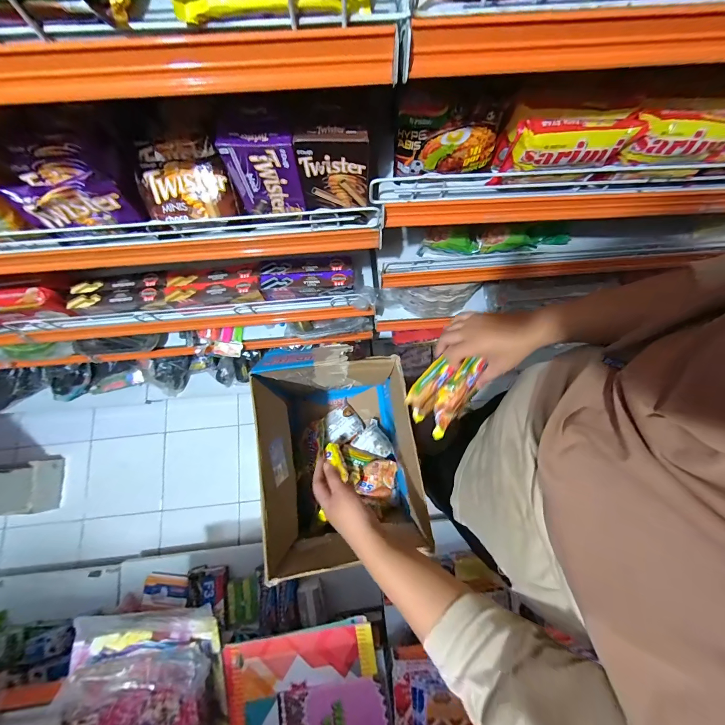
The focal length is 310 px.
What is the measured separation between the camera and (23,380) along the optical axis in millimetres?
1115

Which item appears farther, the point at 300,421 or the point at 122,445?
the point at 122,445

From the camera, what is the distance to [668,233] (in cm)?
65.5

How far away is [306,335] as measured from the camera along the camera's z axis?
89.6cm

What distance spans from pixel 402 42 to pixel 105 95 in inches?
10.44

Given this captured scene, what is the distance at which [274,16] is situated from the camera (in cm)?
24.0

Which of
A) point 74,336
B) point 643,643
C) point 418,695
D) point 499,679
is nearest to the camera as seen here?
point 643,643

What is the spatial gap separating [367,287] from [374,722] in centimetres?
92.8

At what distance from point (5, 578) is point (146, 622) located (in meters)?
0.909

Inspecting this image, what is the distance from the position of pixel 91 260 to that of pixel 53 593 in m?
1.219

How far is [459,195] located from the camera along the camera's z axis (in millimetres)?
440

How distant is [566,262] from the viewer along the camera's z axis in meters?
0.640

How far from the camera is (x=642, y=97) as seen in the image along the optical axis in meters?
0.361

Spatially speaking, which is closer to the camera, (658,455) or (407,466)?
(658,455)

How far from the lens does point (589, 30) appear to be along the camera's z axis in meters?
0.257

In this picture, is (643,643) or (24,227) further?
(24,227)

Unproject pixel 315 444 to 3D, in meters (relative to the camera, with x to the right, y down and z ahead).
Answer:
(-0.121, 0.209, 0.785)

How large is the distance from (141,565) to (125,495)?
0.292 meters

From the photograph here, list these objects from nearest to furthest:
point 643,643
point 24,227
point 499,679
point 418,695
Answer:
point 643,643 < point 499,679 < point 24,227 < point 418,695

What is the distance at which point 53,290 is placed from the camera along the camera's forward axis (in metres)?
0.705

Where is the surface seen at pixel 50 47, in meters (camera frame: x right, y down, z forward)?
(-0.249, -0.251, 0.246)

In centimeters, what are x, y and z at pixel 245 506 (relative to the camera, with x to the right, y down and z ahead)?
(-45.7, 55.9, 120.0)

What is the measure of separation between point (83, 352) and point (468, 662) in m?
1.181
